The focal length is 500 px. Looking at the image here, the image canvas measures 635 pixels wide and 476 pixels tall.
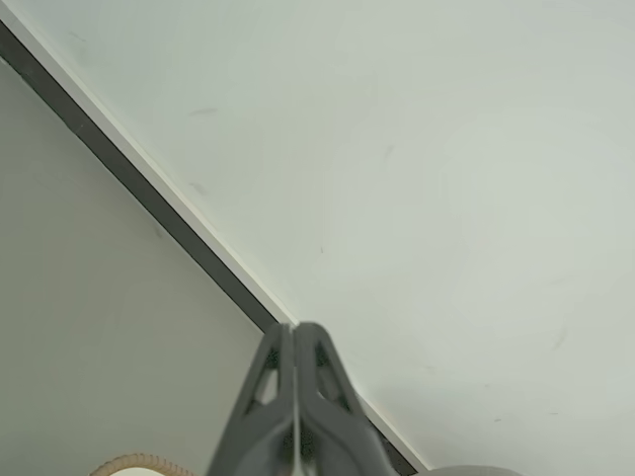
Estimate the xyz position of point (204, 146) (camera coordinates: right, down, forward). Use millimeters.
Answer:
(-172, -138, 760)

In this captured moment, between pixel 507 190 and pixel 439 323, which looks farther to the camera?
pixel 439 323

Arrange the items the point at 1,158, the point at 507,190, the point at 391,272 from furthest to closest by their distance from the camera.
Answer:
1. the point at 391,272
2. the point at 507,190
3. the point at 1,158

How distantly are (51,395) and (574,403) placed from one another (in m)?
0.863

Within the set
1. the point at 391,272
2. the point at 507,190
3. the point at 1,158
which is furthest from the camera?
the point at 391,272

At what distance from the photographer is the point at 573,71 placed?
0.655 m

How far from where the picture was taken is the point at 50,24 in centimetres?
70.3

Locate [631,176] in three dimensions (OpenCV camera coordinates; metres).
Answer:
(0.425, -0.081, 0.702)

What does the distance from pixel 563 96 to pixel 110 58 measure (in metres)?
0.616

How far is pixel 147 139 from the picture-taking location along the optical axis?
2.511ft

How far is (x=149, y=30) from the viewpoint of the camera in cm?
69.3

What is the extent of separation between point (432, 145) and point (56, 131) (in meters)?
0.555

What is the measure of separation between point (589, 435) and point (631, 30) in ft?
2.296

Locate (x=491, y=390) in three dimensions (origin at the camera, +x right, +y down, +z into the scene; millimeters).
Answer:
(322, 283, 903)

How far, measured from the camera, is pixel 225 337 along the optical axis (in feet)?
2.674

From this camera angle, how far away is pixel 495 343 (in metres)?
0.853

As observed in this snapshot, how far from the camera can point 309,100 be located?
0.711 m

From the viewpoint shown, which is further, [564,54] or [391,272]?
[391,272]

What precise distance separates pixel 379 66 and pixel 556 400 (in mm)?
665

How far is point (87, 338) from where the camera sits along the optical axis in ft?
1.944

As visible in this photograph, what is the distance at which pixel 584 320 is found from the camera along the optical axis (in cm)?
81.0

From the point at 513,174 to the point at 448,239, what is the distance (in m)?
0.130

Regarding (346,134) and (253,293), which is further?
(253,293)
